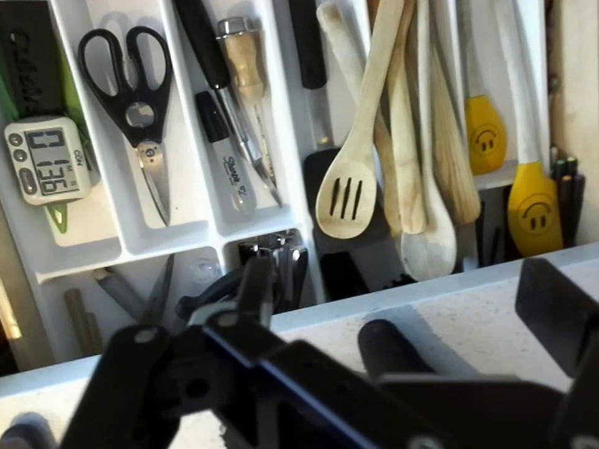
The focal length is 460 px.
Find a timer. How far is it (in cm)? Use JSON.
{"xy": [48, 161], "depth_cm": 44.8}
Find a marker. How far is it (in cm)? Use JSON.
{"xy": [226, 155], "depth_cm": 48.6}
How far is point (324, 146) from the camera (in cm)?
51.2
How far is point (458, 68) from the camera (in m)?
0.48
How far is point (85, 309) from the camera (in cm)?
51.0
